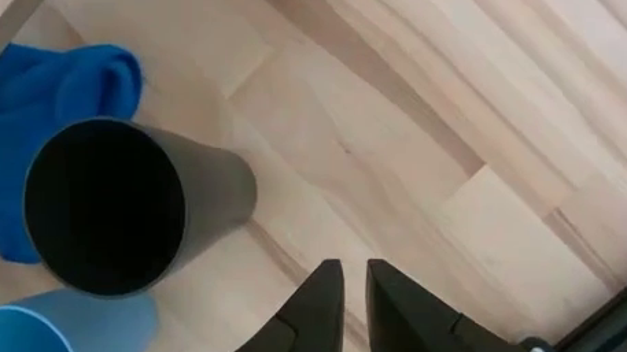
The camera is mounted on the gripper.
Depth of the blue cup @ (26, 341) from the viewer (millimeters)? 272 mm.
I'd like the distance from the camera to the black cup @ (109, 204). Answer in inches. 9.3 in.
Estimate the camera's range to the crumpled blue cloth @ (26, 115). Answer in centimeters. 31.1 cm.
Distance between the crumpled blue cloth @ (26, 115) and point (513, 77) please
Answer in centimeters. 32.9 cm.
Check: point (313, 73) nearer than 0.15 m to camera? No.
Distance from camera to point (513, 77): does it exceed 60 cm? No.
